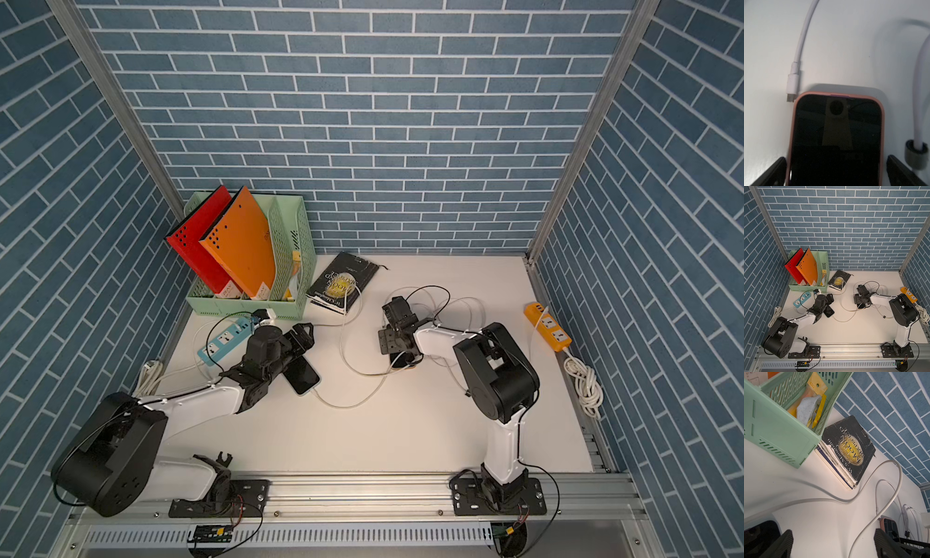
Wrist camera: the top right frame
1. How far is the plug near (792, 83) displaced sideways from the gripper fingers? A rough figure will do.
left 4 cm
2. how far forward along the approach axis is the plug near (792, 83) relative to the finger tips
A rough figure will do.
approx. 3 cm
3. In the wrist-mounted camera's frame, is an up or a down shift needed to point at the pink-cased phone near (836, 131)?
up
